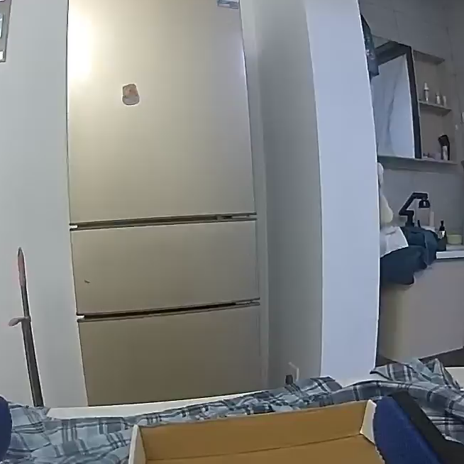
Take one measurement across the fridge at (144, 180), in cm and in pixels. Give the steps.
Actual size: about 51.9 cm
Endpoints: (69, 184), (252, 176)
Size in the image = sqrt((252 - 69)^2 + (184 - 176)^2) = 183 px
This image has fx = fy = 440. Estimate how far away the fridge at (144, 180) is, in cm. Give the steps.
Distance = focal length * actual size / size in the image = 440 * 51.9 / 183 = 124.8 cm
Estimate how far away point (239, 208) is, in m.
1.24
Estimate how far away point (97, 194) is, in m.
1.15
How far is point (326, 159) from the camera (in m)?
1.37
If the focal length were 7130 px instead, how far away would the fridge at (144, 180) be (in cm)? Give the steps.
Distance = focal length * actual size / size in the image = 7130 * 51.9 / 183 = 2022.1 cm
